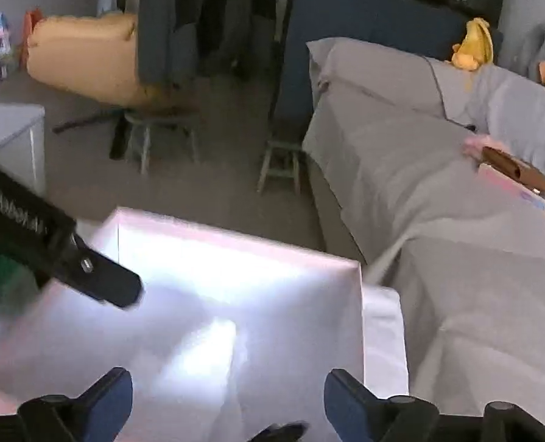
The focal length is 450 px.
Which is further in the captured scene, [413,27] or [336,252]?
[413,27]

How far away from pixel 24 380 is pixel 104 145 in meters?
1.93

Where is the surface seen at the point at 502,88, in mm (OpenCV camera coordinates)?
(851, -504, 1483)

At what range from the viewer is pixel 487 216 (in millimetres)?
867

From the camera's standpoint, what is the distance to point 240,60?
189.4 cm

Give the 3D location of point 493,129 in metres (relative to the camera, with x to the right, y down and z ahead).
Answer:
(0.797, -0.344, 1.484)

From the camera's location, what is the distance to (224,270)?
1.151 ft

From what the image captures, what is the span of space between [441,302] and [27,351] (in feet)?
1.77

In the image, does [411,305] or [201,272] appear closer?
[201,272]

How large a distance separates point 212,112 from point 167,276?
7.673ft

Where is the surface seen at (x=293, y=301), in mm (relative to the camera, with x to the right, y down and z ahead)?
(17, 64, 356)

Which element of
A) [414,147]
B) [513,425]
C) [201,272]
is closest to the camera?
[513,425]

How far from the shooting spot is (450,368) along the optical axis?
516mm

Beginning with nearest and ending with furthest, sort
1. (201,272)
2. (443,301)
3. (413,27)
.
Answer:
(201,272) < (443,301) < (413,27)

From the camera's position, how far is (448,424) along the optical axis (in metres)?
0.08

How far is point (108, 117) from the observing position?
6.962 feet

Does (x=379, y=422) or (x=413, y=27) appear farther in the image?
(x=413, y=27)

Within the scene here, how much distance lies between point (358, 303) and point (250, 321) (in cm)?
9.5

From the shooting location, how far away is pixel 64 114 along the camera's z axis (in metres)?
2.30

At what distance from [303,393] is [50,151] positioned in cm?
191.9

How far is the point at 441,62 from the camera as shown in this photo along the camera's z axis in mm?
1696

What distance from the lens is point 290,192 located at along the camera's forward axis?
181.1 cm

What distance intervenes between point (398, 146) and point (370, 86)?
63.0 centimetres
